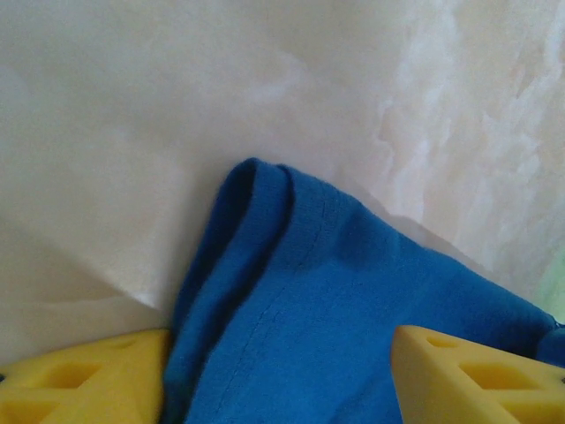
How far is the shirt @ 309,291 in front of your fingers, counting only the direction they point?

1.8 cm in the pointing direction.

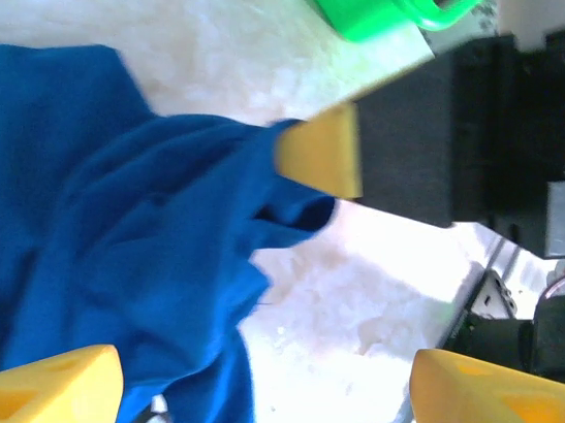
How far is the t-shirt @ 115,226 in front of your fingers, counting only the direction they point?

10.5 cm in the pointing direction.

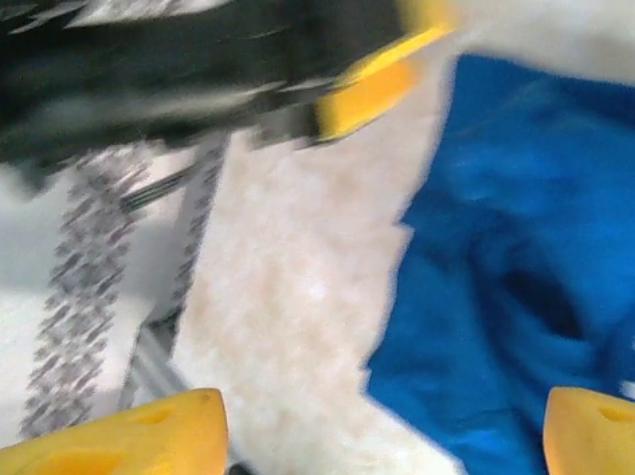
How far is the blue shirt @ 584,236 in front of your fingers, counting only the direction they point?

12.8 cm in the pointing direction.

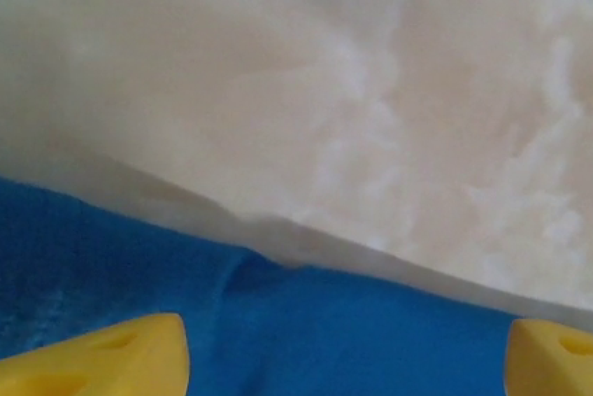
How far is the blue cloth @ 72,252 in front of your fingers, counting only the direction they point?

1.3 cm in the pointing direction.

